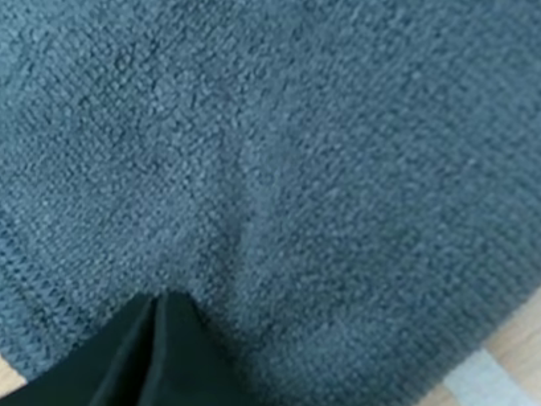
Seen from the camera, the spot at pixel (x=369, y=217) lies at a depth of 104 mm.
The spot at pixel (x=455, y=28) is at a depth of 101 mm.
The depth of the spot at pixel (x=304, y=405) is 106 mm.
The straight-line distance between the spot at pixel (x=460, y=339) and the spot at pixel (x=455, y=28) is 60 mm.
From the viewpoint of this photo, the spot at pixel (x=225, y=347) is 110 mm away.
From where the picture was taken, the spot at pixel (x=48, y=70) is about 114 mm away.
